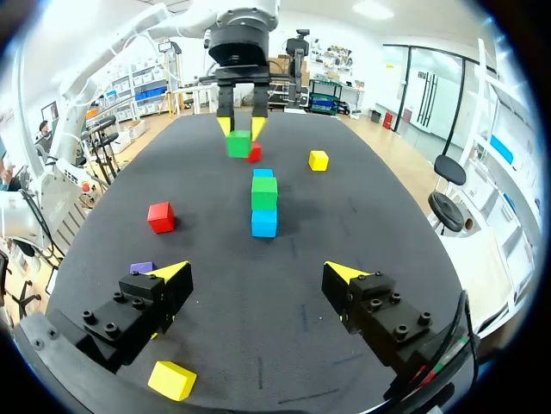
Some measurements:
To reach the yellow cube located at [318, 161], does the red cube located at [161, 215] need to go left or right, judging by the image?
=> right
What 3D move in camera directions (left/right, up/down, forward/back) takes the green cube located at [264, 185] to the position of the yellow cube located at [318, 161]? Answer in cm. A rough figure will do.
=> right by 11, up by 6, forward by 13
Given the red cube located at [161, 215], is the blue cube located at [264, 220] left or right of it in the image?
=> right
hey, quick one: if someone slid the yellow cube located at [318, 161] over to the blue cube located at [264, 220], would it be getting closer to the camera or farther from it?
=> closer
